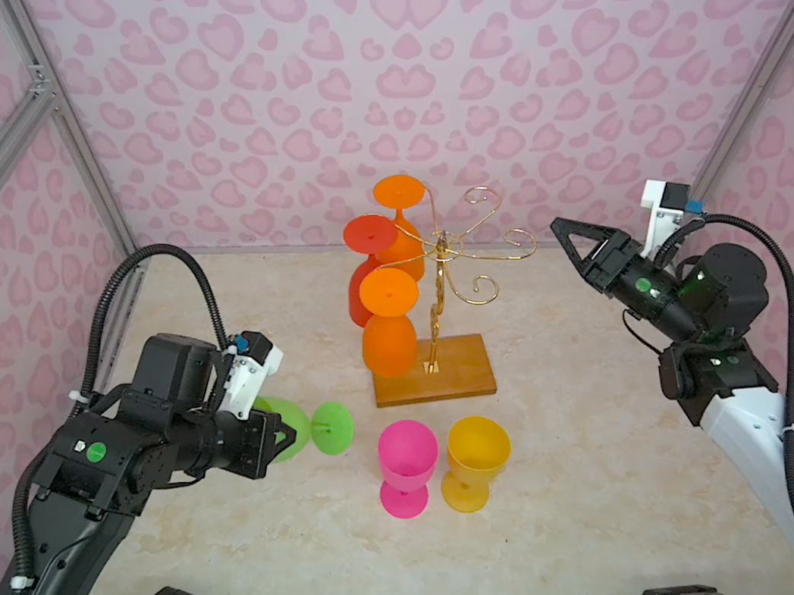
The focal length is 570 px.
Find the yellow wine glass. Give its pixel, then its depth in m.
(479, 447), 0.804 m
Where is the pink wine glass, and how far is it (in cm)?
(407, 449), 82.0 cm
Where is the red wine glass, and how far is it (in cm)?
(372, 236), 77.8 cm
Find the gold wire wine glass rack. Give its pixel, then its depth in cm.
(444, 249), 78.8 cm
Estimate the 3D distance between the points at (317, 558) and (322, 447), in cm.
17.2
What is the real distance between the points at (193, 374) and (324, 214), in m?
0.720
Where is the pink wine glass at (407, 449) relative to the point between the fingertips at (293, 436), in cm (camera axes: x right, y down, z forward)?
14.5, 5.4, 14.2
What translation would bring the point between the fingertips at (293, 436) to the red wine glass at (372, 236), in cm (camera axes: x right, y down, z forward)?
9.5, -25.0, 10.0
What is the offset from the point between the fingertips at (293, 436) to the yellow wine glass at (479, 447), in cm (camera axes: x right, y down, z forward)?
24.7, 4.7, 12.6
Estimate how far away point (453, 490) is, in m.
0.887
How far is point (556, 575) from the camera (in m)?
0.817
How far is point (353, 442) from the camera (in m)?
0.791
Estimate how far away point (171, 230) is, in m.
1.229
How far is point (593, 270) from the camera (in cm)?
64.8
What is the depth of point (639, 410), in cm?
98.2
